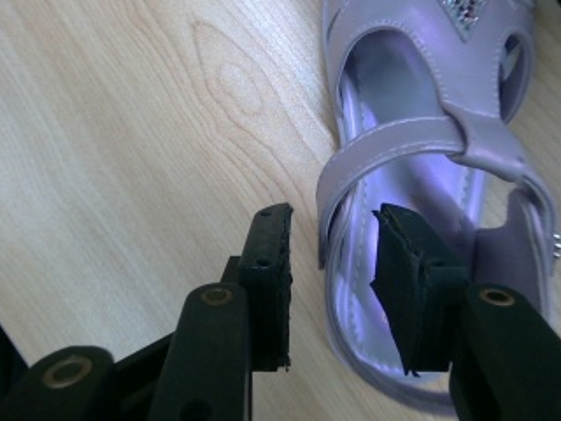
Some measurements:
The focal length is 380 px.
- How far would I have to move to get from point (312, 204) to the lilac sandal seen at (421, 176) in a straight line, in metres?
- Approx. 0.043 metres
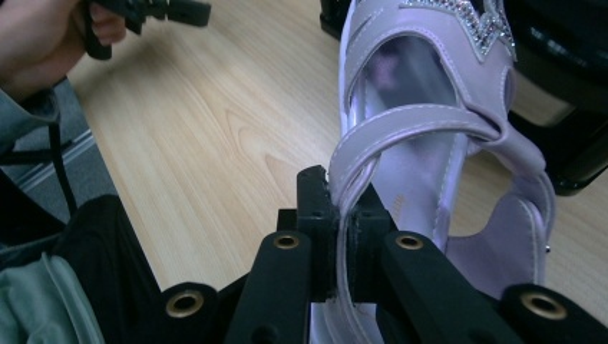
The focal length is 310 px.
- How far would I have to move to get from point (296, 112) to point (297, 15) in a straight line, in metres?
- Approx. 0.137 metres
